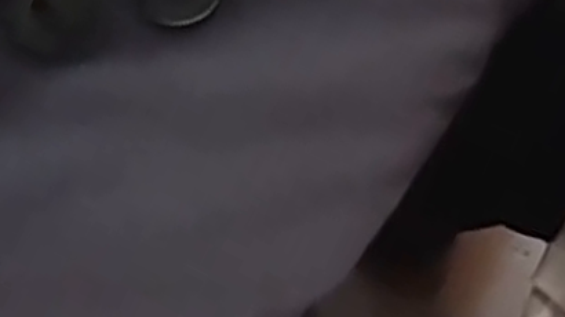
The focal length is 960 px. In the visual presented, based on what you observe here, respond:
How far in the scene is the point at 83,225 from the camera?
0.304 metres

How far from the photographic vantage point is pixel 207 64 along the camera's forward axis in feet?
1.065

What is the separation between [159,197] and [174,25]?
0.198 ft

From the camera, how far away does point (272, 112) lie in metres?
0.324

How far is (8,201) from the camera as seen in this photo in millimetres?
304

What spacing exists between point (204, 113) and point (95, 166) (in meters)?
0.040

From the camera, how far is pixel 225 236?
1.024 feet

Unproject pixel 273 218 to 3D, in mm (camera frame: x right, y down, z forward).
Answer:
(-3, 19, 317)

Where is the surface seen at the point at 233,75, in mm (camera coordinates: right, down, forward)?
(-17, -28, 324)

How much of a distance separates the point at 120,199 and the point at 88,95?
0.123 ft

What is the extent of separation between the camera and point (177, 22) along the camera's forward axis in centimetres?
32.6

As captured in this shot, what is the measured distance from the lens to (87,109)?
31.8cm

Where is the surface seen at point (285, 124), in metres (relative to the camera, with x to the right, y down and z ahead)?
(0.001, -0.011, 0.323)

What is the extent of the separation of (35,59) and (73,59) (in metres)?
0.013

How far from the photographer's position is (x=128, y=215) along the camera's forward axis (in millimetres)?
308

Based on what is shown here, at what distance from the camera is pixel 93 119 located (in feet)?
1.039

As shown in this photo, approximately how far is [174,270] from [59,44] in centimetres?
8.7

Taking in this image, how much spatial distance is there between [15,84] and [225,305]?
0.102 m
